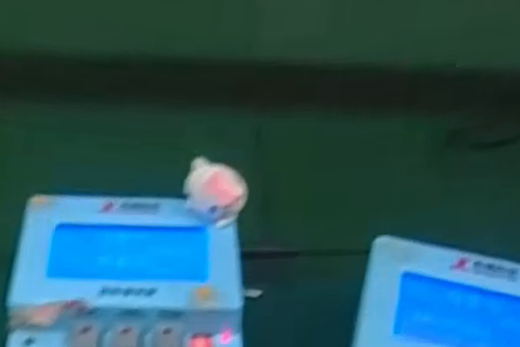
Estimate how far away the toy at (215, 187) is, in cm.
40.2
